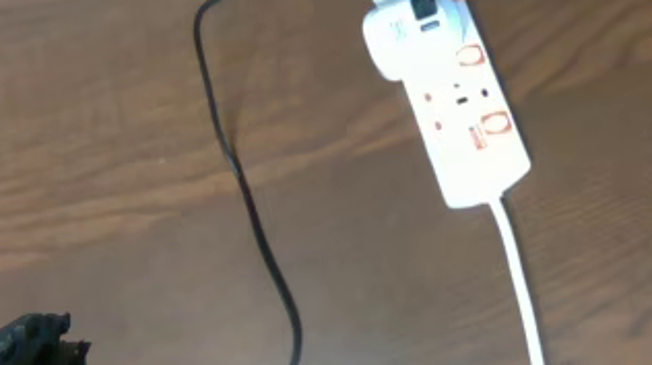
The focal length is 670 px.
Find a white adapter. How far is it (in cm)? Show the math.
Location: (428, 52)
Edge pixels: (407, 88), (487, 54)
Apparent size = √((487 - 407)² + (88 - 54)²) = 87 px
Actual size ≈ 6.4 cm
Distance from the camera = focal length × actual size / apparent size = 670 × 6.4 / 87 = 49.3 cm
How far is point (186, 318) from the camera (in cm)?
49.3
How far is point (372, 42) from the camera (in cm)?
47.4
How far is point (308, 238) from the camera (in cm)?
49.6
